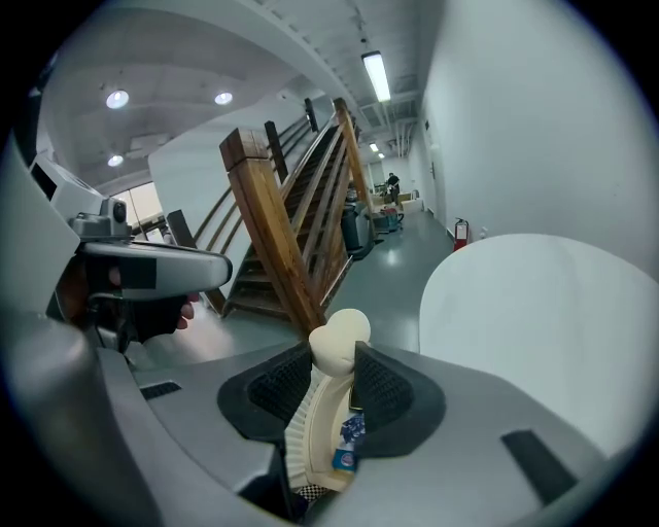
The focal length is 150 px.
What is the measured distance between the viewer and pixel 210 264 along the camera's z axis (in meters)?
0.094

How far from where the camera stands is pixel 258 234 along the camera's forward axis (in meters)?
0.709

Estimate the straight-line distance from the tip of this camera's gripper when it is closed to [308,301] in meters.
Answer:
0.831

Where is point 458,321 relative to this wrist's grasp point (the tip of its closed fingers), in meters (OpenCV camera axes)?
(0.138, 0.005, 0.027)

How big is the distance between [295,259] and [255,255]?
1.419 m

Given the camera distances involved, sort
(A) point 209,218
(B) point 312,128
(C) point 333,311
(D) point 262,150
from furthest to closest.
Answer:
(B) point 312,128 > (A) point 209,218 > (C) point 333,311 > (D) point 262,150

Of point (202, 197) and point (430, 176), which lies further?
point (430, 176)

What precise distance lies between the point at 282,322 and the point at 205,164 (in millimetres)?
2224

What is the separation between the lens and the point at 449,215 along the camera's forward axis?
6.366ft

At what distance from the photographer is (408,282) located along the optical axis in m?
1.447

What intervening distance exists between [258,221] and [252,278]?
1291 millimetres

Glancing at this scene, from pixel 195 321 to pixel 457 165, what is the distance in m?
3.854

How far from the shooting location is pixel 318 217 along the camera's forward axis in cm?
118.7

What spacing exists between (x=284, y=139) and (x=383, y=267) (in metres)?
3.379

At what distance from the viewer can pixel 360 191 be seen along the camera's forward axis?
2.405m

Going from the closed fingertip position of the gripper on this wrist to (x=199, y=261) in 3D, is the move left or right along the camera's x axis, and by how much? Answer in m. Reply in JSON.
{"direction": "left", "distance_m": 0.084}

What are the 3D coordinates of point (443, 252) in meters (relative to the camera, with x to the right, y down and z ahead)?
(1.389, -0.172, 1.747)

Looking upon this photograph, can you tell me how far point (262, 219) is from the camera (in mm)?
660

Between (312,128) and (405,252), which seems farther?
(312,128)

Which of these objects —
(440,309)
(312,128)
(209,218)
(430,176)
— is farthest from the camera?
(312,128)

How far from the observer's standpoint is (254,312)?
1.561 meters

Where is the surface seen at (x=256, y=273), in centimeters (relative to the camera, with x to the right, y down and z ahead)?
(-97.1, 9.0, 183.7)

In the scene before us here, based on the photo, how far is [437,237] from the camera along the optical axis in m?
2.208

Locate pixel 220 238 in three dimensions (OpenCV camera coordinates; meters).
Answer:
(-1.461, -0.360, 1.735)

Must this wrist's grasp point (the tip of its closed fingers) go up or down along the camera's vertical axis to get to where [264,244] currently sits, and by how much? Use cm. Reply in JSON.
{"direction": "up", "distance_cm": 16.1}

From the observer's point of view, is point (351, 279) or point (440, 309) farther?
point (351, 279)

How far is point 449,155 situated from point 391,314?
203.7 cm
